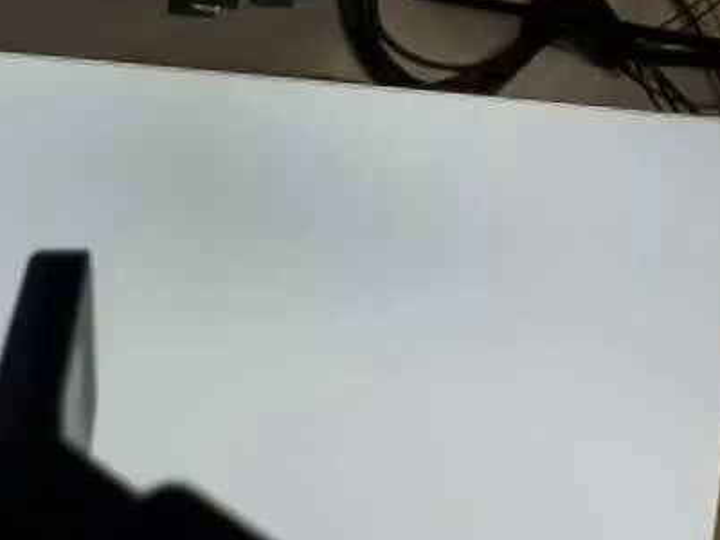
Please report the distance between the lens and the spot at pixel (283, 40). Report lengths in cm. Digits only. 158.6
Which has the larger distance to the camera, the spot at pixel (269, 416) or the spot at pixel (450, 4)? spot at pixel (450, 4)
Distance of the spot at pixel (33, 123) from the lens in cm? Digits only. 73.1
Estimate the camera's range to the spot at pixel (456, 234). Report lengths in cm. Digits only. 85.1
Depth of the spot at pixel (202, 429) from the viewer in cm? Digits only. 80.8
